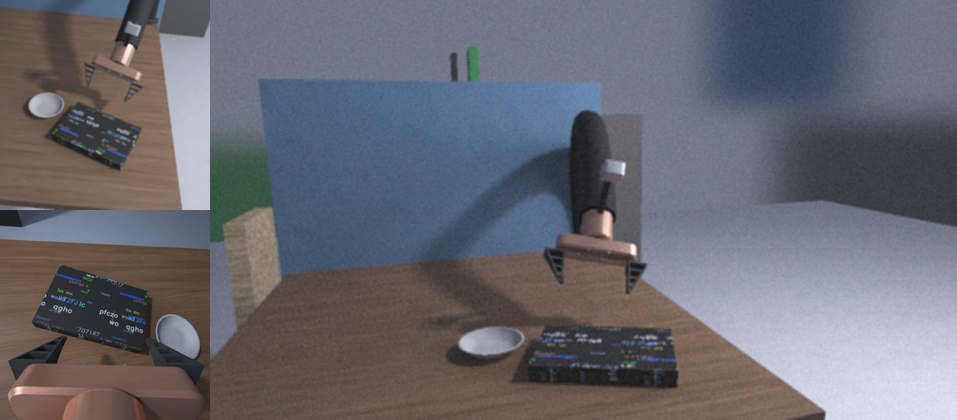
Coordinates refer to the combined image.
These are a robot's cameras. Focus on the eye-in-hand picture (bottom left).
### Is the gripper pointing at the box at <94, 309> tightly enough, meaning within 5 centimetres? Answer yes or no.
Yes.

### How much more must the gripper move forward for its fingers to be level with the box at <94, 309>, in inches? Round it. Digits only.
4

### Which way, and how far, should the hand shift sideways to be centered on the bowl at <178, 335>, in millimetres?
157 to the right

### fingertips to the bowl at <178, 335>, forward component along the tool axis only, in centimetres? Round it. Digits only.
10

